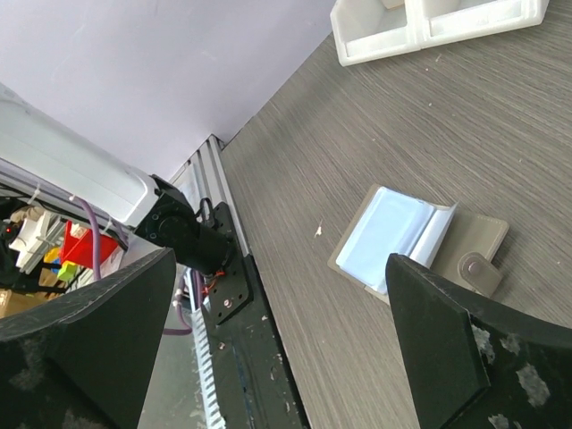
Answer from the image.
The real-world distance between the spot at (399, 258) and the spot at (259, 153) is approximately 51.5 centimeters.
Looking through the camera, the spot at (259, 153) is about 62.8 centimeters away.
The distance from the spot at (43, 345) to the spot at (445, 311) is 8.7 centimeters.
From the look of it, the spot at (334, 213) is 45.6 centimeters from the camera.
The spot at (319, 273) has a depth from the camera of 43.0 centimeters.
Taking depth into account, the spot at (319, 273) and the spot at (334, 213) are 7.5 centimeters apart.
